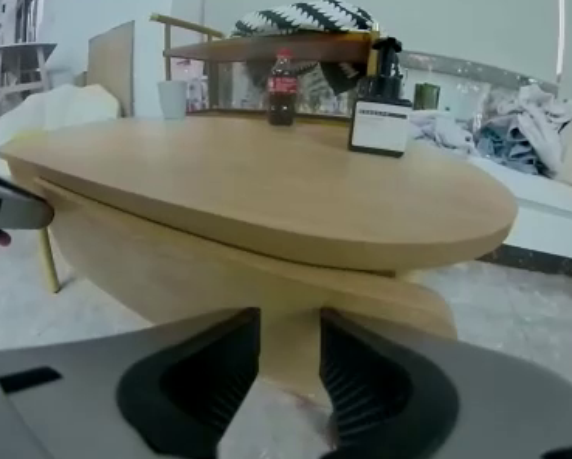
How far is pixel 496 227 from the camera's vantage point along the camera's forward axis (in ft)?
0.360

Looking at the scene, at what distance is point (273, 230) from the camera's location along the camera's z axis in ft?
0.344

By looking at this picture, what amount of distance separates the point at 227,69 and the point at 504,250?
1518mm

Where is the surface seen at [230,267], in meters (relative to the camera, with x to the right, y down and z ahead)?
(-0.026, 0.018, 0.111)

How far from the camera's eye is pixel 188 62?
963 mm

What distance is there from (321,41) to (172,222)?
0.563 meters

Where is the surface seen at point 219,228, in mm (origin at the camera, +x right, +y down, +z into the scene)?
(-33, 0, 114)

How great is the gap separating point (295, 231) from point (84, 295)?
78.2 centimetres

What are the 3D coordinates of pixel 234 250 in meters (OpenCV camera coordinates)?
(-0.025, 0.010, 0.114)

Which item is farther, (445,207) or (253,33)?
(253,33)

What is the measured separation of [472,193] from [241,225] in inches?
7.10

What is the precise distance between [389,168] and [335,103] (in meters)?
0.875

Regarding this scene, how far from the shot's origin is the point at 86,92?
1066 millimetres

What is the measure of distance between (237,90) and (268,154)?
104.4cm

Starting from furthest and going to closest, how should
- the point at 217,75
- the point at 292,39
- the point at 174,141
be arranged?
the point at 217,75
the point at 292,39
the point at 174,141

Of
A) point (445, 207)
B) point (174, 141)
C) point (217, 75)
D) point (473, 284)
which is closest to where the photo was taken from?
point (445, 207)

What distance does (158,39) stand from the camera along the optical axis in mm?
880

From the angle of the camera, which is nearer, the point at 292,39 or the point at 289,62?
the point at 289,62

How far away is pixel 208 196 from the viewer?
132 millimetres

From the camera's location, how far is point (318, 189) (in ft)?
0.485

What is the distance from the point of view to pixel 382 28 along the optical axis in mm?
688

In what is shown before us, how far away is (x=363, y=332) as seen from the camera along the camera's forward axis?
0.271ft

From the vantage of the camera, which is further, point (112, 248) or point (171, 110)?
point (171, 110)
